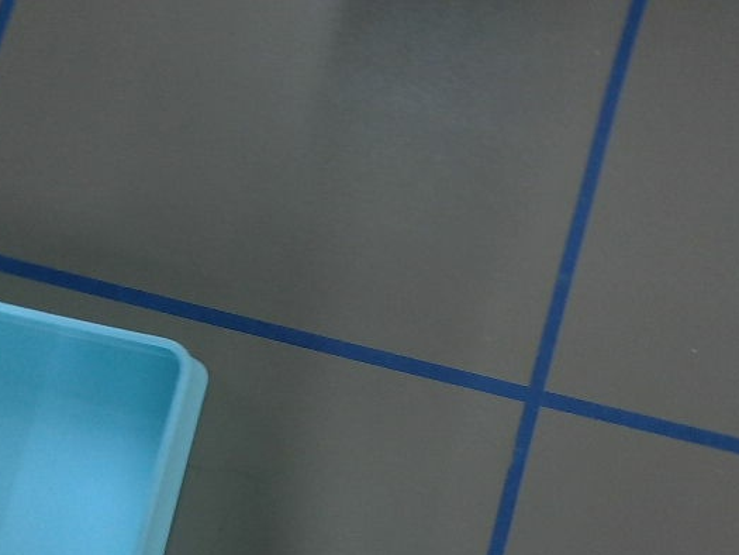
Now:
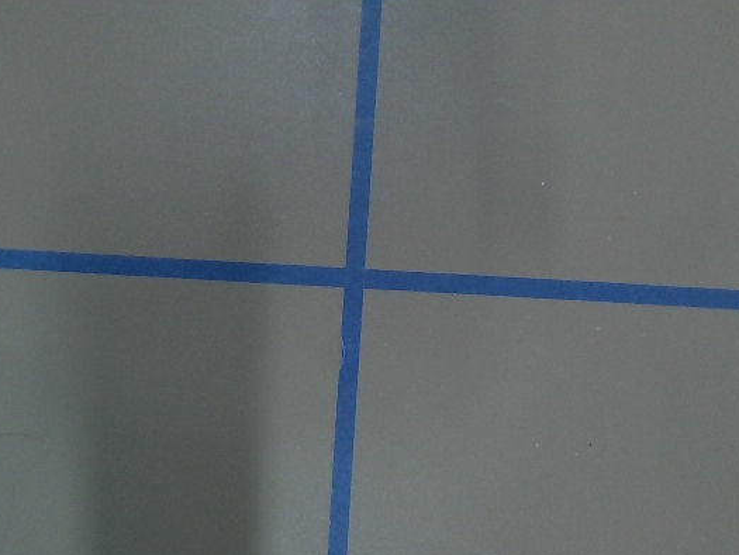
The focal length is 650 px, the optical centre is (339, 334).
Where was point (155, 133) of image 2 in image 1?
[400, 254]
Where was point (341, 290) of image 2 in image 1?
[522, 404]
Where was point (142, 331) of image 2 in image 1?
[359, 407]
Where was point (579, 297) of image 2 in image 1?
[706, 445]
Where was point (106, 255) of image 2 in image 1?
[343, 341]
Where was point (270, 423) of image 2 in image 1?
[447, 500]
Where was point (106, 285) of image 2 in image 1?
[338, 365]
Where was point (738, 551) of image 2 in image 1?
out of view
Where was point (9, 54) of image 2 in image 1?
[298, 171]
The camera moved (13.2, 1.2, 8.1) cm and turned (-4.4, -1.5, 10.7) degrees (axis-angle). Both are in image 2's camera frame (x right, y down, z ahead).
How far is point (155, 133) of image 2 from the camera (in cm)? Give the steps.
In image 1: (400, 254)
Lens distortion: small
With the camera's turn undone = (400, 254) rotated by (4.4, 1.5, -10.7) degrees = (397, 191)
Parallax in x = 397 − 155 = 242 px
Pixels from centre = 397 − 339 = 58 px
Depth = (focal length × move right − pixels from centre × move ahead) ÷ parallax = (650 × 13.2 − 58 × 8.1) ÷ 242 = (8580 − 469.8) ÷ 242 = 8110.2 ÷ 242 = 33.5 cm
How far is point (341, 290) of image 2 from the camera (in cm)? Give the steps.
In image 1: (522, 404)
Lens distortion: small
With the camera's turn undone = (522, 404) rotated by (4.4, 1.5, -10.7) degrees = (545, 318)
Parallax in x = 545 − 341 = 204 px
Pixels from centre = 545 − 339 = 206 px
Depth = (focal length × move right − pixels from centre × move ahead) ÷ parallax = (650 × 13.2 − 206 × 8.1) ÷ 204 = (8580 − 1668.6) ÷ 204 = 6911.4 ÷ 204 = 33.9 cm
